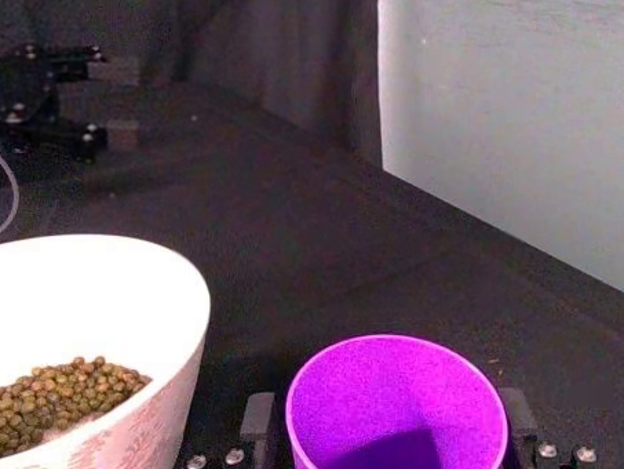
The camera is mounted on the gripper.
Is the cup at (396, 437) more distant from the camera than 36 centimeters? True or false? false
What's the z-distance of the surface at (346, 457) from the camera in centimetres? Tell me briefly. Somewhere near 16.9 centimeters.
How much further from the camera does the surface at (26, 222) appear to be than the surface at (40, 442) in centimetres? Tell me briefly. 20.6 centimeters farther.
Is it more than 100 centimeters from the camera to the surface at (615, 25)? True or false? false
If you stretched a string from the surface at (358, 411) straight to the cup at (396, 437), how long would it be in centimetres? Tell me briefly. ~1.5 centimeters
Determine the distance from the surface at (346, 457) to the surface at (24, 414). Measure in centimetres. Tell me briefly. Roughly 15.4 centimeters in a straight line.
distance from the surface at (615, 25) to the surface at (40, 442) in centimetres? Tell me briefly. I get 64.8 centimeters.
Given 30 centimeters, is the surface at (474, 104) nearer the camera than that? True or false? false
